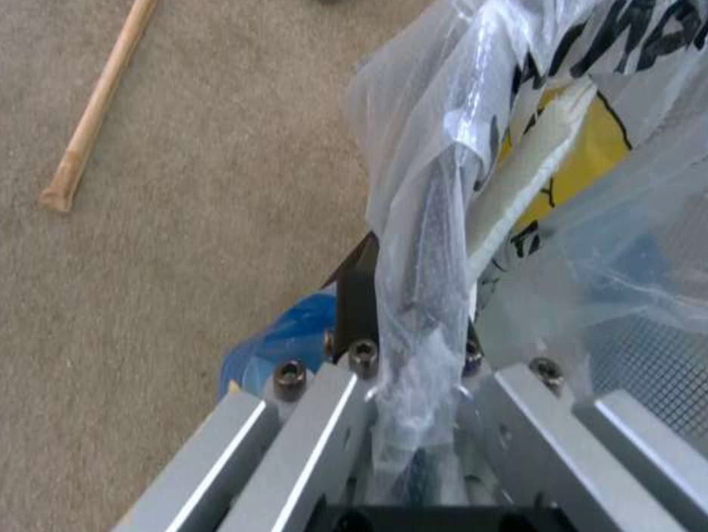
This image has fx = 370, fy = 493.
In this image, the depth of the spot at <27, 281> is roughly 33.8 centimetres.
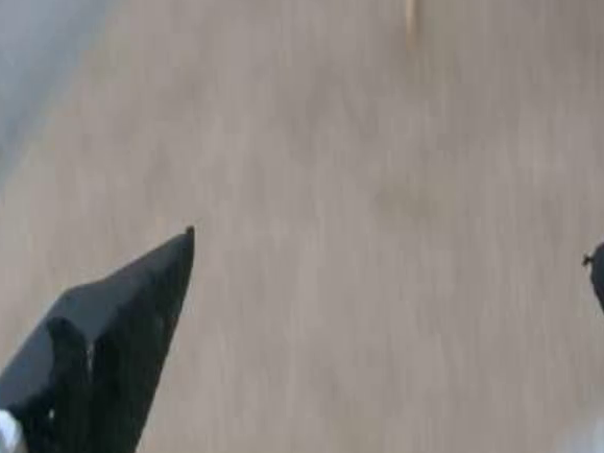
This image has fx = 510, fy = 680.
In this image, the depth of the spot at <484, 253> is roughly 54.1 centimetres.
